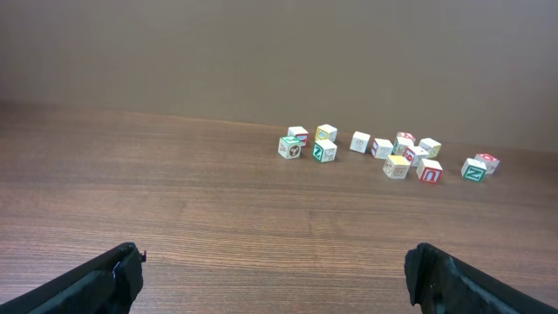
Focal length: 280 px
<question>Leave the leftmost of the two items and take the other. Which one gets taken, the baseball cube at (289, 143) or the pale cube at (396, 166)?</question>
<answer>The pale cube</answer>
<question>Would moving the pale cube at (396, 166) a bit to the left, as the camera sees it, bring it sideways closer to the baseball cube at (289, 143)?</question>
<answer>Yes</answer>
